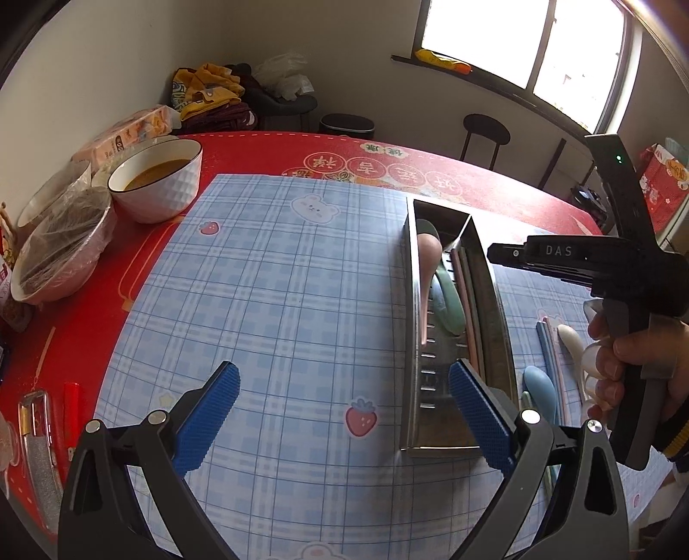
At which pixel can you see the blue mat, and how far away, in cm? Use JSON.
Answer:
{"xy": [280, 302], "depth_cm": 24.4}

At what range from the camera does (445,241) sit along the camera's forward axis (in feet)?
1.08

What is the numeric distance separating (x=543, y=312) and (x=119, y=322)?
1.649 ft

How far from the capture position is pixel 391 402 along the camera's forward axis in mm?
198

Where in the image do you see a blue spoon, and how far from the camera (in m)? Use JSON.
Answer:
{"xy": [541, 388], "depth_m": 0.195}

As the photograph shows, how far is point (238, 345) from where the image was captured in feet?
0.70

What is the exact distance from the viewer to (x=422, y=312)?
0.812 feet

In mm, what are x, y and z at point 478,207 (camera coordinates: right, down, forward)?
(235, -136, 403)

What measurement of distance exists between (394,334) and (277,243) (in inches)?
6.36

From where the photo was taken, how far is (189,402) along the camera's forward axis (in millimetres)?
72

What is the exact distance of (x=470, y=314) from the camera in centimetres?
25.7

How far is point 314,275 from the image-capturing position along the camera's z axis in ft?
0.88

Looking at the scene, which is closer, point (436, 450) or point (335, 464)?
point (436, 450)

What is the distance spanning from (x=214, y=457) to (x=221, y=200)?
31.5 centimetres

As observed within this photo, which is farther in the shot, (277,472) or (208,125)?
(208,125)

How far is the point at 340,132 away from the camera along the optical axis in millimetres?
920

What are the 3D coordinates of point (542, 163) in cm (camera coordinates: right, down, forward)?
(115.2, -70.8, 107.6)

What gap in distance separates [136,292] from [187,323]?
8.6 cm

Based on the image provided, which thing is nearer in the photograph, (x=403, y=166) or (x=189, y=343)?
(x=189, y=343)
